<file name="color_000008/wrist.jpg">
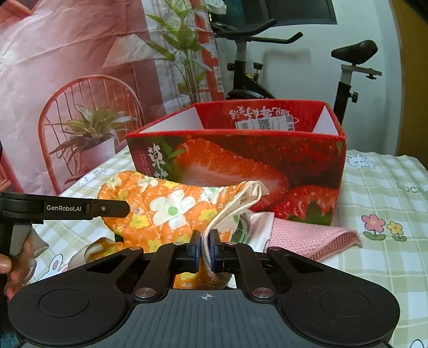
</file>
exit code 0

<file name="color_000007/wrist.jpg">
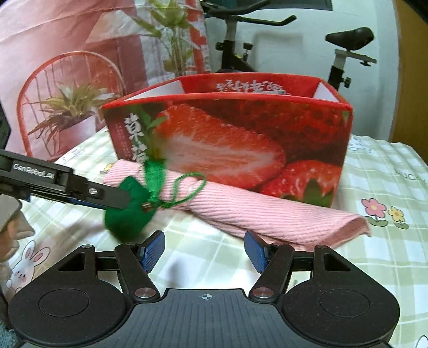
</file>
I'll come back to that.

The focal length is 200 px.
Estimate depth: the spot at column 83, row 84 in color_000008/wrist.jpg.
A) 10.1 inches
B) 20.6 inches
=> B) 20.6 inches
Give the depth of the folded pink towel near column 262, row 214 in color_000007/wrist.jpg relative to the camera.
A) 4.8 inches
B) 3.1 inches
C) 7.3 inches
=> C) 7.3 inches
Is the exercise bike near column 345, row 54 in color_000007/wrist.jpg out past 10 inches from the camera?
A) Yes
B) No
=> A) Yes
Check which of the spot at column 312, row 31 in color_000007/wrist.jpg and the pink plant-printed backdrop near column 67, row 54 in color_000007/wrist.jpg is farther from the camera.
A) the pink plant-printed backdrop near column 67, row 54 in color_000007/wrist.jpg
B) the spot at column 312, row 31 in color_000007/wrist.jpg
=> B) the spot at column 312, row 31 in color_000007/wrist.jpg
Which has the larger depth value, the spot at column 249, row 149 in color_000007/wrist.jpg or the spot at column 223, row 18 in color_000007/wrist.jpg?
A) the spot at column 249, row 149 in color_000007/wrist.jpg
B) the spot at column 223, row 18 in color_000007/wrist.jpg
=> B) the spot at column 223, row 18 in color_000007/wrist.jpg
